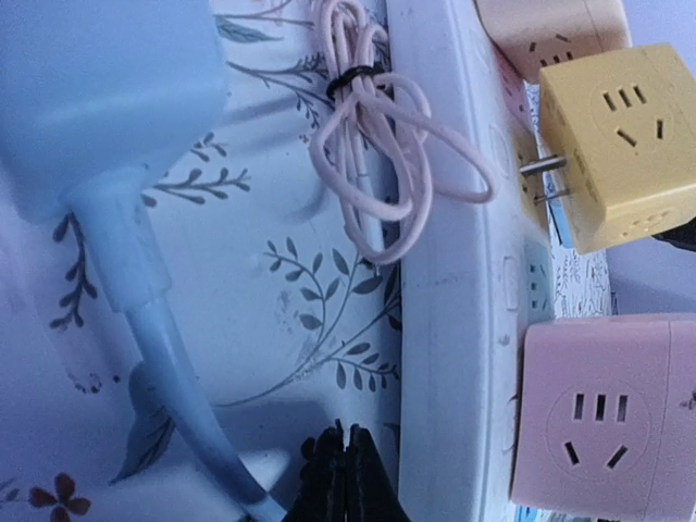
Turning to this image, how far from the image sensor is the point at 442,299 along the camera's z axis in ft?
0.320

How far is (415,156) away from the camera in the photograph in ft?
0.322

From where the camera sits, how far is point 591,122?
0.317 ft

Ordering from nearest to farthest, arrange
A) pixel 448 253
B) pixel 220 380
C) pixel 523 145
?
1. pixel 220 380
2. pixel 448 253
3. pixel 523 145

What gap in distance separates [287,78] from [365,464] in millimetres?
102

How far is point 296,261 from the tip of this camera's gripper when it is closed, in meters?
0.052

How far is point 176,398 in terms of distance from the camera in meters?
0.066

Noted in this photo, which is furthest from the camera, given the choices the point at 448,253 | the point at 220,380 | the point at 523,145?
the point at 523,145

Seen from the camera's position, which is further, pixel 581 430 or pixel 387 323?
pixel 387 323

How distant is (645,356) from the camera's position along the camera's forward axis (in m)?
0.071

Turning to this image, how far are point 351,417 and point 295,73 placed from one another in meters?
0.103

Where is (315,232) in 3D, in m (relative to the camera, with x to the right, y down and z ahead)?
(-0.008, -0.006, 0.100)

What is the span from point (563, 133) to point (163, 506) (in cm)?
15.7

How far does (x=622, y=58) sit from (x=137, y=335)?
6.51 inches

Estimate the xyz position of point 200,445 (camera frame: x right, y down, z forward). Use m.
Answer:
(-0.031, 0.041, 0.069)

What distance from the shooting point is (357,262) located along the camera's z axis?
109 mm

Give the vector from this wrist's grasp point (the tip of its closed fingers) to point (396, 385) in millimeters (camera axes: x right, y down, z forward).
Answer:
(17, -9, 23)

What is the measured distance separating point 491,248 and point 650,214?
6.4cm

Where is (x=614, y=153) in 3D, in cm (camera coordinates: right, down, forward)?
(8.4, -3.2, 9.1)

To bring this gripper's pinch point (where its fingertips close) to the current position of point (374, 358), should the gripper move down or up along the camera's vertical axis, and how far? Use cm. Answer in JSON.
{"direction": "up", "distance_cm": 2.0}

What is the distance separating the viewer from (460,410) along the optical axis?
89 millimetres

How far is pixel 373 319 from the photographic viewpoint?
0.112m

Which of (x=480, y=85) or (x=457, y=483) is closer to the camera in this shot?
(x=457, y=483)

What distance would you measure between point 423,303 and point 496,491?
0.060m

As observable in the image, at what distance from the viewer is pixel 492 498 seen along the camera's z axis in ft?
0.274

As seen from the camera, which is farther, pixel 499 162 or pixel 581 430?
pixel 499 162

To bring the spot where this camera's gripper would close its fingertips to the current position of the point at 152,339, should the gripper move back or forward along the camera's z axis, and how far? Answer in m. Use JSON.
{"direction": "back", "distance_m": 0.031}
